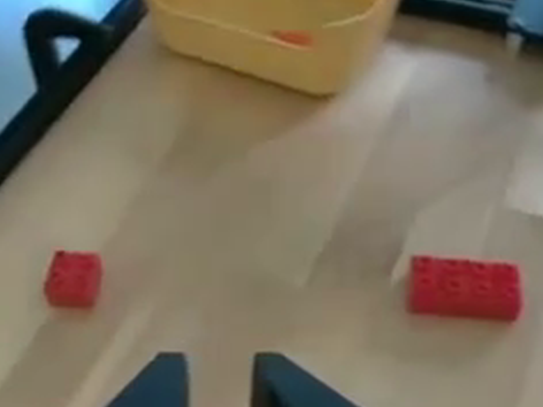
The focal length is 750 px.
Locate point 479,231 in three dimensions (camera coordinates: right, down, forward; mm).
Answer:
(138, 20, 537)

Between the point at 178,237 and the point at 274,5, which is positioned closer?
the point at 178,237

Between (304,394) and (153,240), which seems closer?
(304,394)

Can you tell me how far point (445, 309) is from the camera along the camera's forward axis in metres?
0.483

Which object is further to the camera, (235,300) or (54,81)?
(54,81)

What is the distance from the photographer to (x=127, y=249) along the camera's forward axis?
20.31 inches

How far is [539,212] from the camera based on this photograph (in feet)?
1.804

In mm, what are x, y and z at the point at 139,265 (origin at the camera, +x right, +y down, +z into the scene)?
(-92, 43, 507)

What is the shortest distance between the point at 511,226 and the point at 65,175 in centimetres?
32.3

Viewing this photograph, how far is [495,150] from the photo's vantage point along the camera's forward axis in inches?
23.24

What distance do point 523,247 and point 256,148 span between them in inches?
7.91

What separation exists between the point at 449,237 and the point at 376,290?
6.9 centimetres

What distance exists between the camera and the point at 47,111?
597mm

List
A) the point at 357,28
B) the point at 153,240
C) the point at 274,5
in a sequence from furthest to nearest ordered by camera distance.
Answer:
1. the point at 274,5
2. the point at 357,28
3. the point at 153,240

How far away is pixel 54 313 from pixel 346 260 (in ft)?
0.653

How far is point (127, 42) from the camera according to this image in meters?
0.679

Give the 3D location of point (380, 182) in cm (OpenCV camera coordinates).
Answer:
(7.6, -1.4, 56.5)

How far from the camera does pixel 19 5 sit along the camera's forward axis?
7.708ft

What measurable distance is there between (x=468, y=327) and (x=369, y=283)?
6.6 centimetres

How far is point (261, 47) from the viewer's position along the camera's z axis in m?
0.595

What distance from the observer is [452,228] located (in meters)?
0.538

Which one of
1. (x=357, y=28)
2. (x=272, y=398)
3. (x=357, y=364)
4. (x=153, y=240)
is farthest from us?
(x=357, y=28)

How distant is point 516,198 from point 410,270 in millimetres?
112
